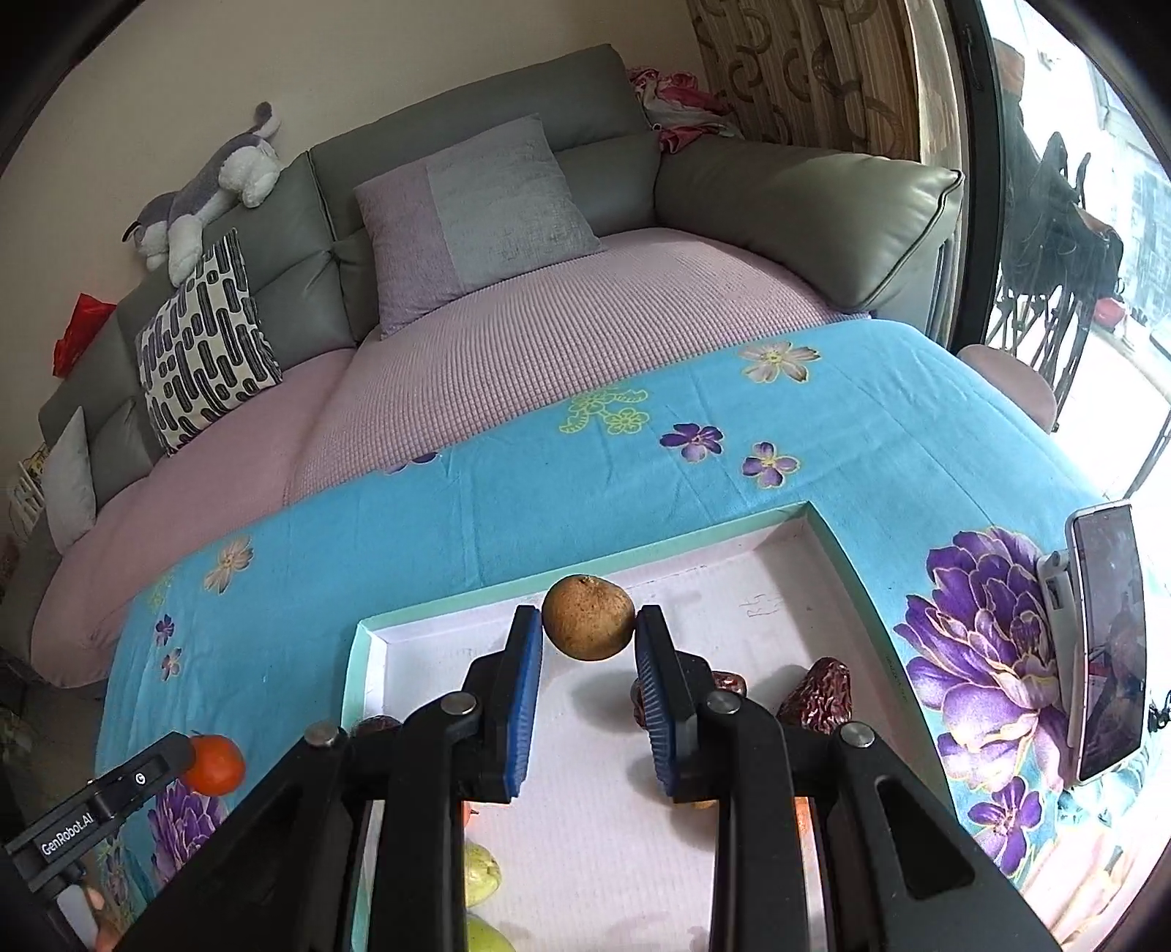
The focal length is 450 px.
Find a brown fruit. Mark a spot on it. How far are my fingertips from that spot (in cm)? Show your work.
Where the fingertips would meet: pixel (586, 627), depth ≈ 12.9 cm
Brown fruit: pixel (587, 616), depth ≈ 12.0 cm
Ahead = object depth - fingertip depth = 12.0 - 12.9 = -0.9 cm
Right of the fingertips ≈ 0.0 cm
Down from the fingertips ≈ -0.6 cm
Total distance = √(ahead² + right² + down²) = √((-0.9)² + 0.0² + (-0.6)²) = 1.1 cm
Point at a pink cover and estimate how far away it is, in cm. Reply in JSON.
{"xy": [664, 295], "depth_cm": 51.3}
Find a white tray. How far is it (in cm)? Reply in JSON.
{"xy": [607, 867], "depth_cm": 16.4}
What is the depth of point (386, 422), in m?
0.49
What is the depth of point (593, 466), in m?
0.35
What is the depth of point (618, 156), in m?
0.76
